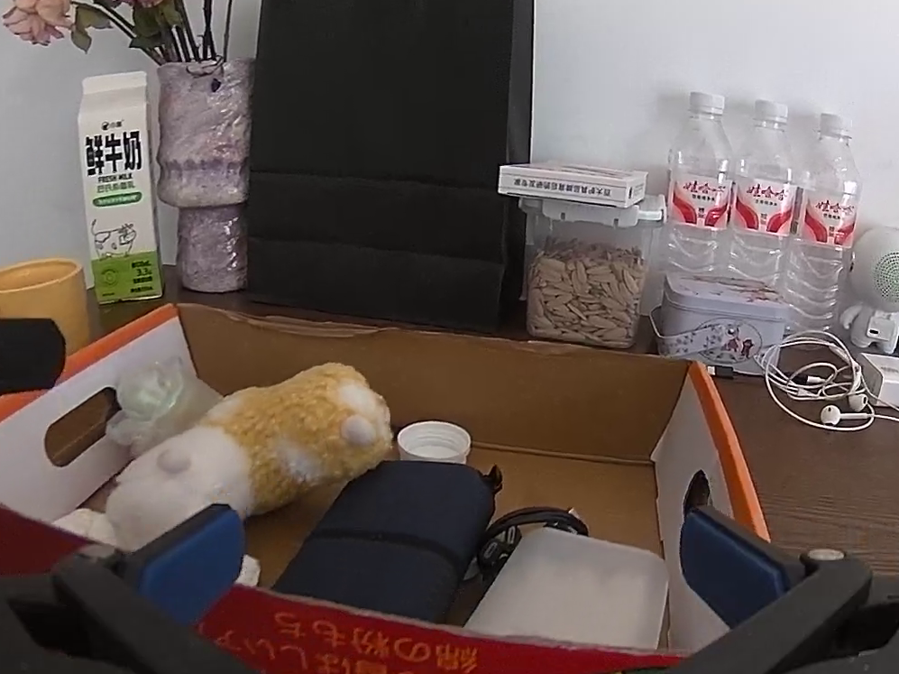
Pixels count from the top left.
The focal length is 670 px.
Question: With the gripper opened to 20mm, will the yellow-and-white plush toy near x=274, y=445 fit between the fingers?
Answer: no

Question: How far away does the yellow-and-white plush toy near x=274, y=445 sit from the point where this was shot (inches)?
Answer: approx. 11in

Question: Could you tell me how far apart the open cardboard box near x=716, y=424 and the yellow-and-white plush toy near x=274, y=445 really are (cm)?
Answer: approx. 20cm

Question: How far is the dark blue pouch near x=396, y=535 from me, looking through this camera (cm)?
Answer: approx. 26cm

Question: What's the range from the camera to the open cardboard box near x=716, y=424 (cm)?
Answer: approx. 29cm

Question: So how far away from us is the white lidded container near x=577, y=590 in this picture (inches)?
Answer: approx. 9in

